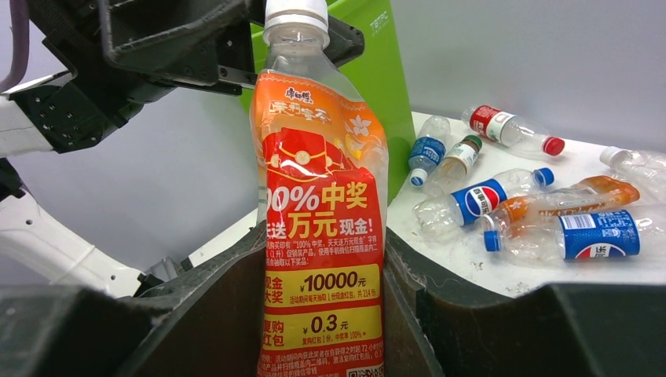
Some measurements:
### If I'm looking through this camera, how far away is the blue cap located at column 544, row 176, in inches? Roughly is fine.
22 inches

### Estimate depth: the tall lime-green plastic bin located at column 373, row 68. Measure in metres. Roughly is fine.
0.58 metres

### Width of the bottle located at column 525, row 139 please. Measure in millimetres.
60 millimetres

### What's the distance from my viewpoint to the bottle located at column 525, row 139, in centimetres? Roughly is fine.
64 centimetres

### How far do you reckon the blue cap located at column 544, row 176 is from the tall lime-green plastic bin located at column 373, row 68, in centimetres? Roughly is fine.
33 centimetres

